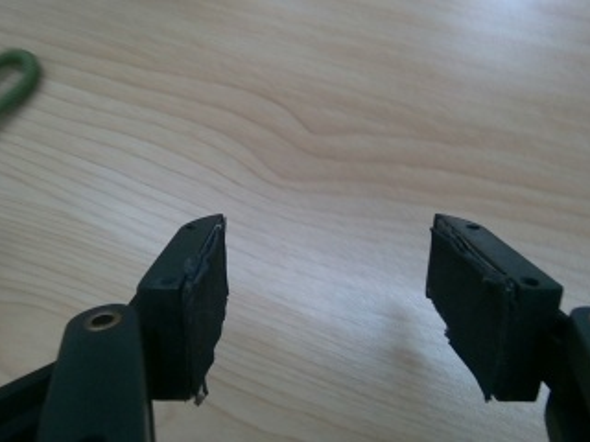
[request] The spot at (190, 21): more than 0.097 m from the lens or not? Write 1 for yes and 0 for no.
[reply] 1
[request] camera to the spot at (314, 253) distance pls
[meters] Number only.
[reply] 0.151
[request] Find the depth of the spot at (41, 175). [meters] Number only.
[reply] 0.180
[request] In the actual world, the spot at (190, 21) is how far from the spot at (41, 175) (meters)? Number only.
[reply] 0.111
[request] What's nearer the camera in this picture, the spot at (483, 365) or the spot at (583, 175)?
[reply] spot at (483, 365)
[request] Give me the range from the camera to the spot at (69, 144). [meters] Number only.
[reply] 0.186
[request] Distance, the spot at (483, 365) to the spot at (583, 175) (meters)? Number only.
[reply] 0.118
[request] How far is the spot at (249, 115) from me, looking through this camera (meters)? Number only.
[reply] 0.182
